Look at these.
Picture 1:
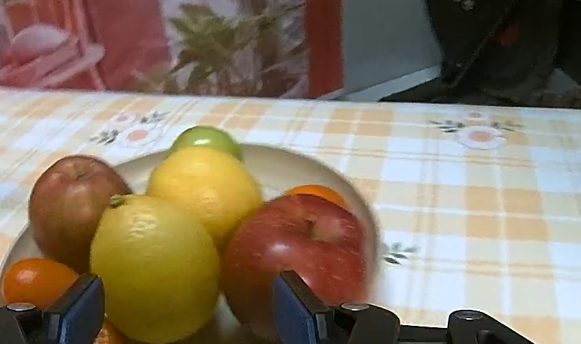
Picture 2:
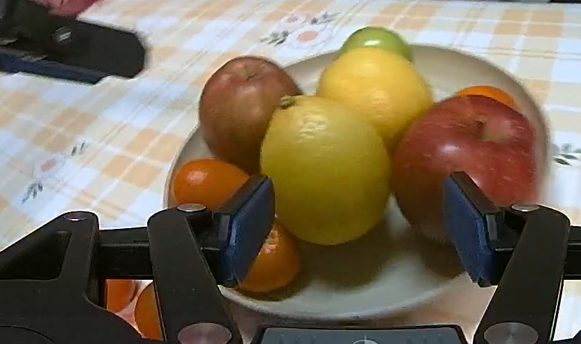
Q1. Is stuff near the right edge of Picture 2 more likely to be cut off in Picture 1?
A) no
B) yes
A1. A

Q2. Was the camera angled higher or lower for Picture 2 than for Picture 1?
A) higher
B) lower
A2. B

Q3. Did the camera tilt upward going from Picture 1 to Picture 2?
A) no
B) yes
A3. A

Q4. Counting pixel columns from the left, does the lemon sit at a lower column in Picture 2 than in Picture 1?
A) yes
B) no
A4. B

